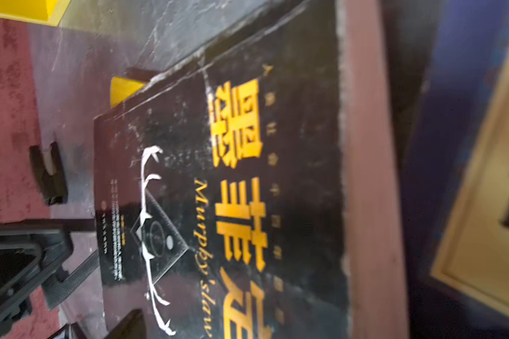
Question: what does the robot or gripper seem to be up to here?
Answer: it looks like it's handling or moving in on a book.

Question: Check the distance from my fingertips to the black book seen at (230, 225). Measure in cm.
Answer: 3.2

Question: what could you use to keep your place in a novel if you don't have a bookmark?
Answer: a scrap of paper

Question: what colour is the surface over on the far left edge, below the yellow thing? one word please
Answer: reddish

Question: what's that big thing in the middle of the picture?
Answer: it's a black book with yellow chinese characters on the cover.

